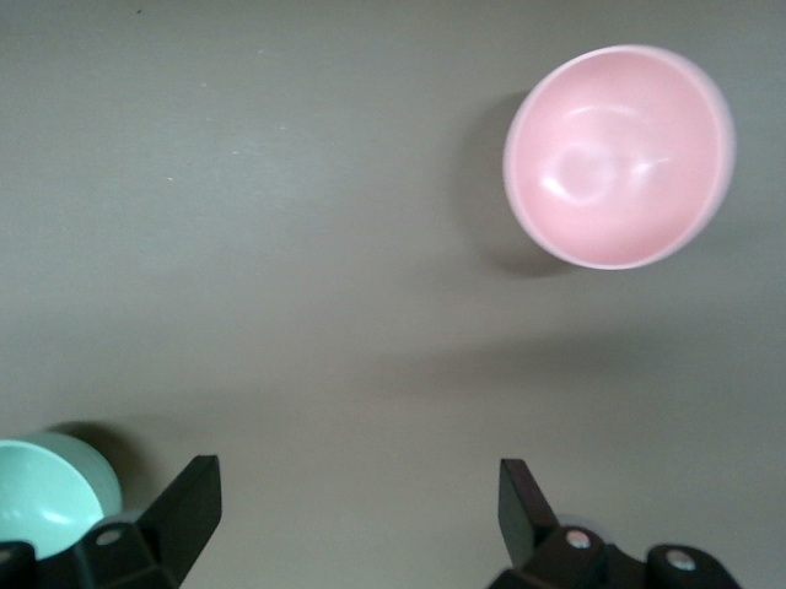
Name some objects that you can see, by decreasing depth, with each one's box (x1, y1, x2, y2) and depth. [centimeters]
mint green bowl: [0, 432, 122, 560]; 42.1 cm
pink bowl: [504, 45, 734, 269]; 33.4 cm

